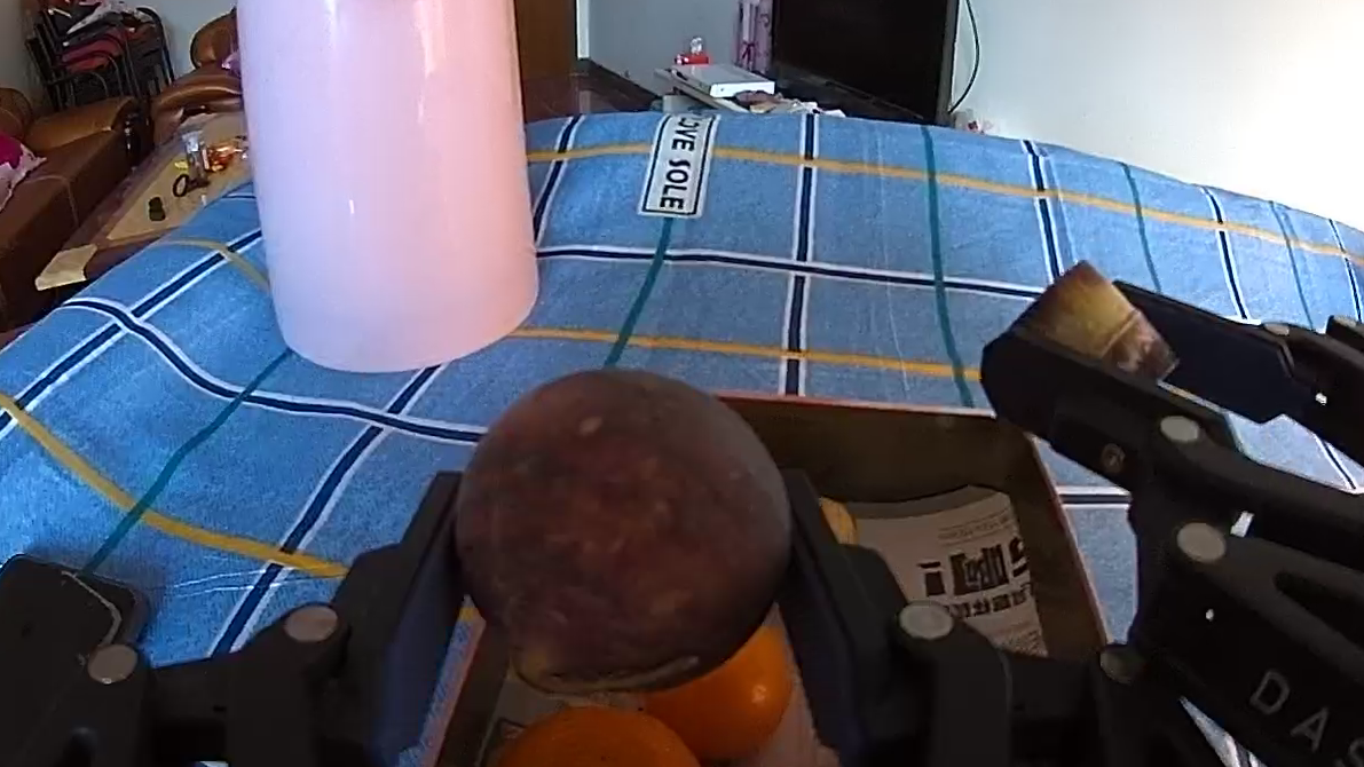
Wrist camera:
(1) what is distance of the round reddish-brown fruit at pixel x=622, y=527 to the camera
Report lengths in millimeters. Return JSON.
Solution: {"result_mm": 81}
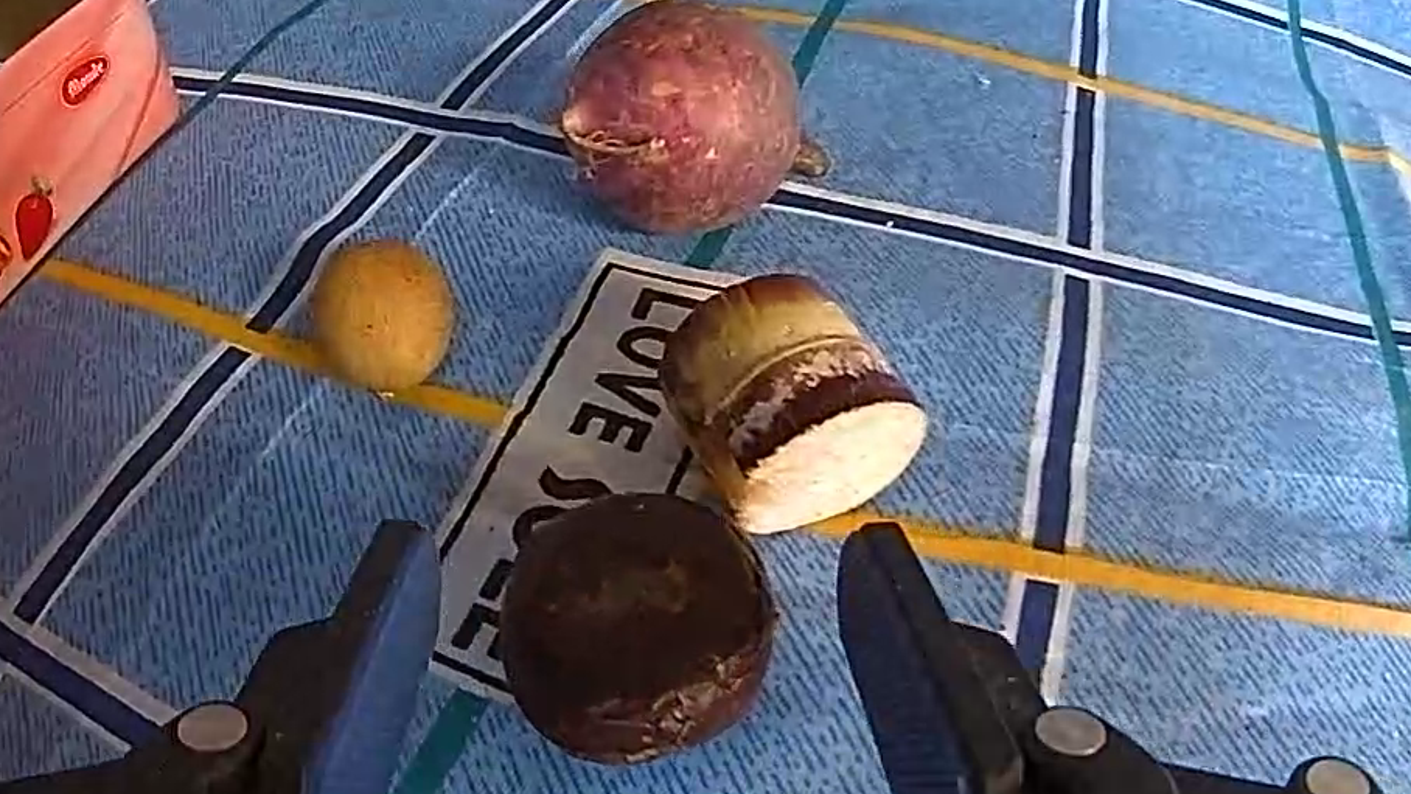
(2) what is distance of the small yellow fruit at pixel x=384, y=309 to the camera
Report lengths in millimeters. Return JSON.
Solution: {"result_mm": 165}
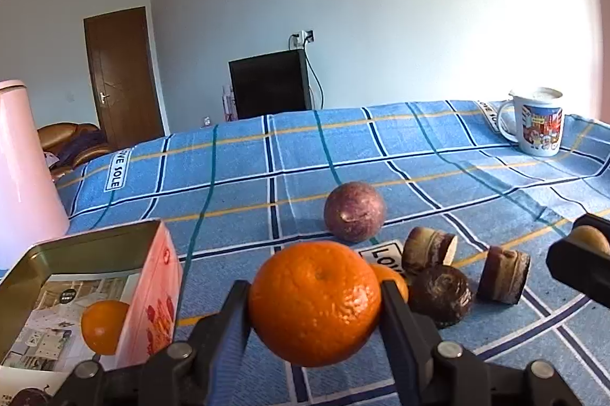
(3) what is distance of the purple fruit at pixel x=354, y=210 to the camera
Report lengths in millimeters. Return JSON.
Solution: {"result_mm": 239}
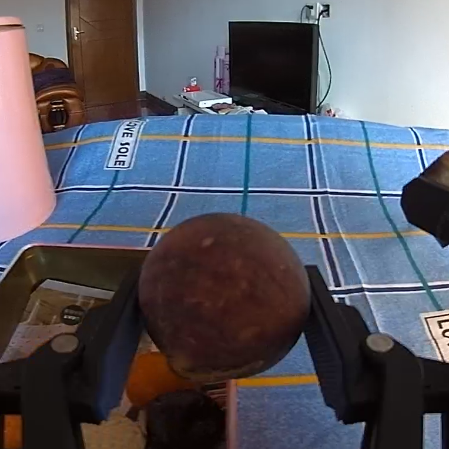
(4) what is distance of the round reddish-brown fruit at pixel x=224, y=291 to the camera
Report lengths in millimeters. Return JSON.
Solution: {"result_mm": 82}
